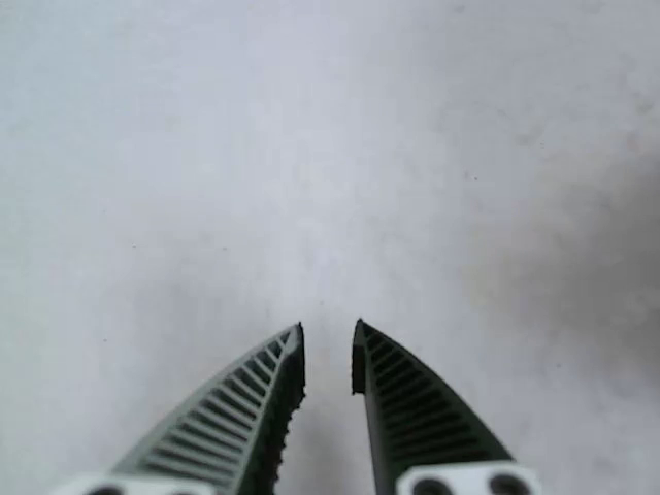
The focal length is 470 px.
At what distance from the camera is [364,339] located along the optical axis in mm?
121

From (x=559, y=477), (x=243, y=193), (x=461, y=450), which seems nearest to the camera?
(x=461, y=450)

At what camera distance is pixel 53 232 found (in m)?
0.246

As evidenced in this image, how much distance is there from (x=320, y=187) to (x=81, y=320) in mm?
131

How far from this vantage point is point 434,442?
88 mm

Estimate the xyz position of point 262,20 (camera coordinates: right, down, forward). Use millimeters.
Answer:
(-30, -118, 252)

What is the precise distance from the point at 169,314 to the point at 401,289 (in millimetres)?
106

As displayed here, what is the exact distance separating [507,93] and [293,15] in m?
0.117

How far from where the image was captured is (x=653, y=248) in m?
0.174

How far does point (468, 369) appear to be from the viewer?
0.179 m

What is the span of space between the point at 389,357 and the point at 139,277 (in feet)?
0.505

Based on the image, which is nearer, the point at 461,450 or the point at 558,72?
the point at 461,450

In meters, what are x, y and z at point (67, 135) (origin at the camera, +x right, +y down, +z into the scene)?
(-0.140, -0.059, 0.262)

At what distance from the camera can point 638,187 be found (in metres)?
0.182

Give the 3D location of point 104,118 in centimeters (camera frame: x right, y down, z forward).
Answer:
(-11.8, -6.8, 25.9)

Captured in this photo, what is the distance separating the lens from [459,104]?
0.694ft

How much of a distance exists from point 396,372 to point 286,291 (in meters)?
0.104

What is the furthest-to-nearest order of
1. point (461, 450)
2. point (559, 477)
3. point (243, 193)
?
point (243, 193), point (559, 477), point (461, 450)

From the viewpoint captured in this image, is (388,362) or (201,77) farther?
(201,77)

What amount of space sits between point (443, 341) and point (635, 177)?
0.323 ft

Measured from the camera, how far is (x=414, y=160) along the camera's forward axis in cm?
20.9

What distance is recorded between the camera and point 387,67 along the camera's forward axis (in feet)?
0.739

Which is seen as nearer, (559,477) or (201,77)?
(559,477)
